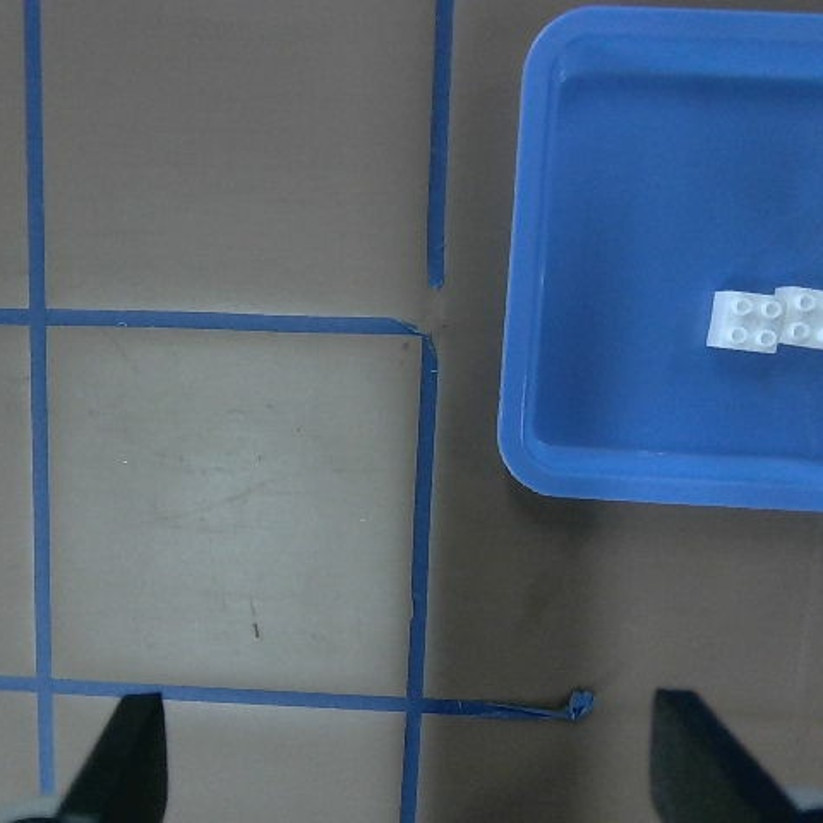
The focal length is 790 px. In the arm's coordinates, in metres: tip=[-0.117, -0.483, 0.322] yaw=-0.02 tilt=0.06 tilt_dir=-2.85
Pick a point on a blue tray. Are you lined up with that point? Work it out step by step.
Blue tray: at (707, 153)
Going straight down, the gripper lands at: (401, 441)
Gap right in the image ~ 0.175 m
Gap up in the image ~ 0.168 m
Image right, in the arm's axes = (cos(yaw), sin(yaw)) = (cos(-0.02), sin(-0.02)) = (1.000, -0.020)
Image up, in the arm's axes = (-sin(yaw), cos(yaw)) = (0.020, 1.000)
Move = gap right * image right + gap up * image up = 0.175 * (1.000, -0.020) + 0.168 * (0.020, 1.000) = (0.178, 0.165) m
Goal = tip + move = (-0.117, -0.483) + (0.178, 0.165) = (0.061, -0.318) m
Distance to move = sqrt(0.178**2 + 0.165**2) = 0.243 m
Lined up (within 0.02 m)? 0.243 >= 0.02, so no
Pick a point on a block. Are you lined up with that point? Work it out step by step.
Block: at (813, 312)
Going straight down, the gripper lands at: (401, 441)
Gap right in the image ~ 0.230 m
Gap up in the image ~ 0.076 m
Image right, in the arm's axes = (cos(yaw), sin(yaw)) = (cos(-0.02), sin(-0.02)) = (1.000, -0.020)
Image up, in the arm's axes = (-sin(yaw), cos(yaw)) = (0.020, 1.000)
Move = gap right * image right + gap up * image up = 0.230 * (1.000, -0.020) + 0.076 * (0.020, 1.000) = (0.232, 0.071) m
Goal = tip + move = (-0.117, -0.483) + (0.232, 0.071) = (0.115, -0.412) m
Distance to move = sqrt(0.232**2 + 0.071**2) = 0.243 m
Lined up (within 0.02 m)? 0.243 >= 0.02, so no
